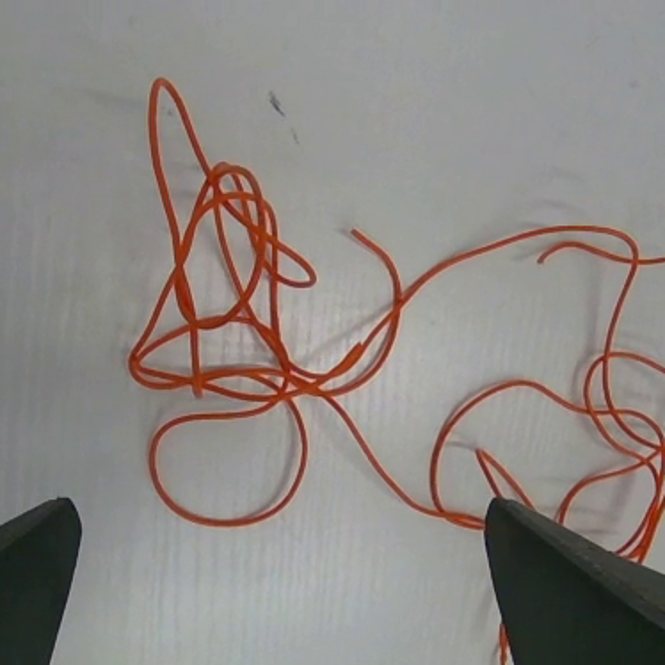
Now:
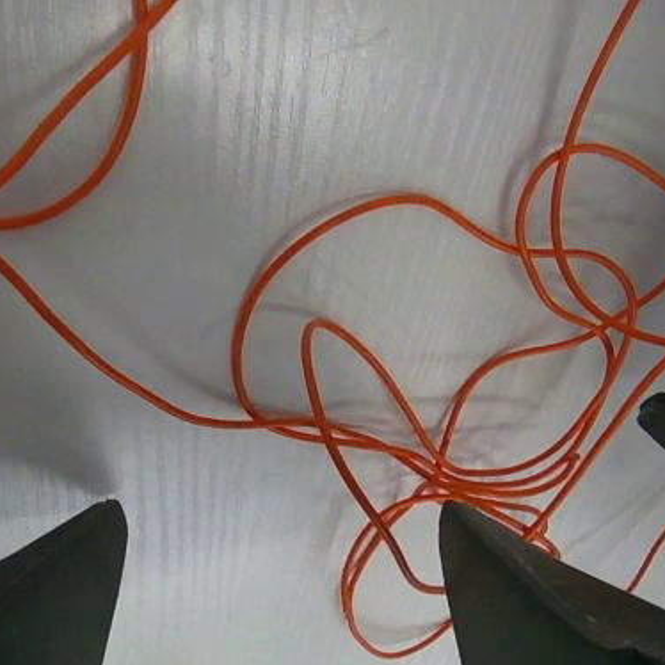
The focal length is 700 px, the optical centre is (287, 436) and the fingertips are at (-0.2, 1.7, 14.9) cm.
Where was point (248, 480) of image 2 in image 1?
[433, 557]
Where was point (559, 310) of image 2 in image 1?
[619, 447]
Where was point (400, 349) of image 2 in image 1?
[525, 473]
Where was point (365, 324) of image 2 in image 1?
[503, 457]
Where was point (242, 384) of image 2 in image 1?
[435, 488]
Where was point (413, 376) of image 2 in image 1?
[534, 491]
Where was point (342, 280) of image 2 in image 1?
[489, 429]
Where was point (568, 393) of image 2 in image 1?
[632, 507]
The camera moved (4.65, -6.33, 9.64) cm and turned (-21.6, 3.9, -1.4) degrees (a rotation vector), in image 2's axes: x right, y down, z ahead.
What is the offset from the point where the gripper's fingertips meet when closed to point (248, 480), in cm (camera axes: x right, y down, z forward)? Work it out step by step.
Same point in image 1: (433, 557)
Lens distortion: small
Without the rotation = (433, 557) rotated by (21.6, -3.9, 1.4) degrees = (384, 293)
Parallax in y = 293 - 480 = -187 px
Pixels from centre = 293 - 436 = -143 px
Depth = (focal length · move down - pixels from centre · move ahead) / parallax = (700 · (-6.33) - (-143) · 9.64) / (-187) = (-4431 - (-1378.52)) / (-187) = -3052.48 / (-187) = 16.3 cm
Right of the camera = (x - centre x) · depth / focal length = (248 - 287) · 16.3 / 700 = -0.9 cm
Down from the camera = (y - centre y) · depth / focal length = (480 - 436) · 16.3 / 700 = 1.0 cm
From the fingertips = (right, down, depth) - fingertips = (-0.9, 1.0, 16.3) - (-0.2, 1.7, 14.9) = (-0.7, -0.7, 1.4) cm
Between the fingers? maybe
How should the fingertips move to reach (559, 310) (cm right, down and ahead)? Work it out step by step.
Same point in image 1: (619, 447)
Lens distortion: small
Without the rotation = (619, 447) rotated by (21.6, -3.9, 1.4) degrees = (584, 184)
Parallax in y = 184 - 310 = -126 px
Pixels from centre = 184 - 436 = -252 px
Depth = (focal length · move down - pixels from centre · move ahead) / parallax = (700 · (-6.33) - (-252) · 9.64) / (-126) = (-4431 - (-2429.28)) / (-126) = -2001.72 / (-126) = 15.9 cm
Right of the camera = (x - centre x) · depth / focal length = (559 - 287) · 15.9 / 700 = 6.2 cm
Down from the camera = (y - centre y) · depth / focal length = (310 - 436) · 15.9 / 700 = -2.9 cm
From the fingertips = (right, down, depth) - fingertips = (6.2, -2.9, 15.9) - (-0.2, 1.7, 14.9) = (6.4, -4.6, 1.0) cm
Between the fingers? no
